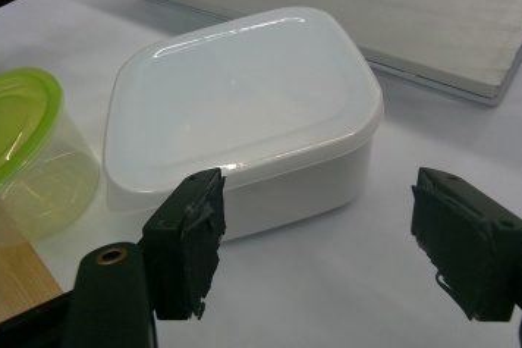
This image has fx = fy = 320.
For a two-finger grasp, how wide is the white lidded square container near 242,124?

12.2 cm

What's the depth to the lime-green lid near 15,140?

15.7 cm

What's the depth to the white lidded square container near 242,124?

13.9 cm

